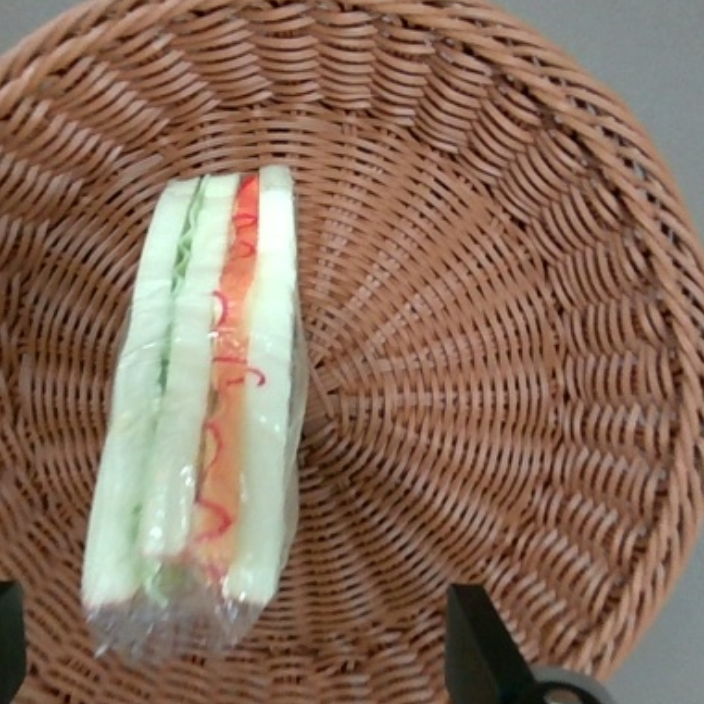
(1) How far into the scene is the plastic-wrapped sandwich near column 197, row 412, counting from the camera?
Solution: Approx. 19.2 centimeters
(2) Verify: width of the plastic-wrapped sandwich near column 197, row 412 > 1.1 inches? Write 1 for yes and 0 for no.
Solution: 1
